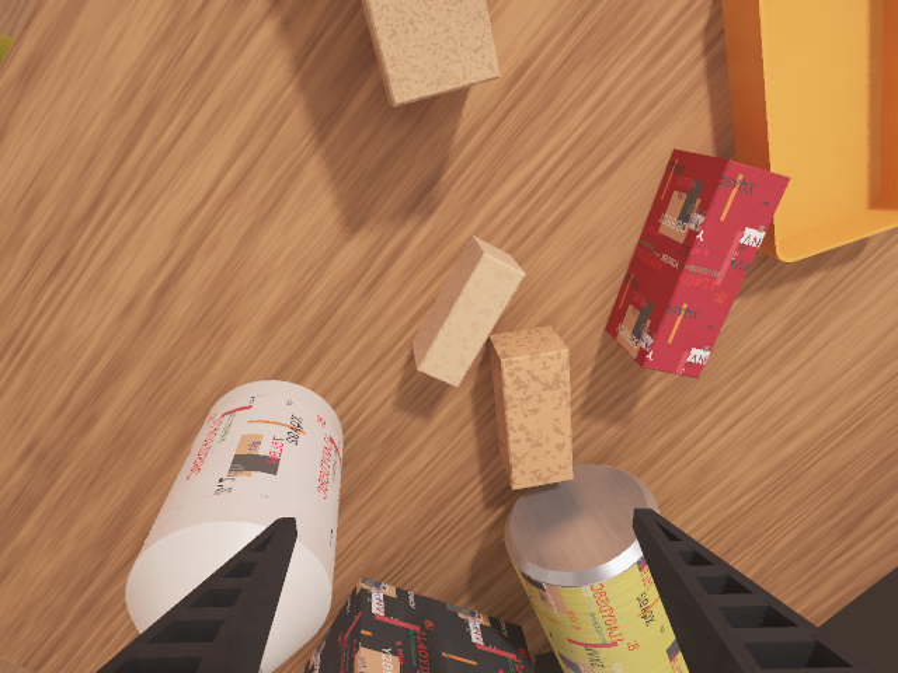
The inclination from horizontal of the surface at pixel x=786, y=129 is 0 deg.
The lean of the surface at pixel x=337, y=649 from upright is 0 deg.
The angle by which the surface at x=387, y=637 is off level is 90 deg.
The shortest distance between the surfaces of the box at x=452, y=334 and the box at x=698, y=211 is 5.7 centimetres.
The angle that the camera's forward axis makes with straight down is 24 deg.
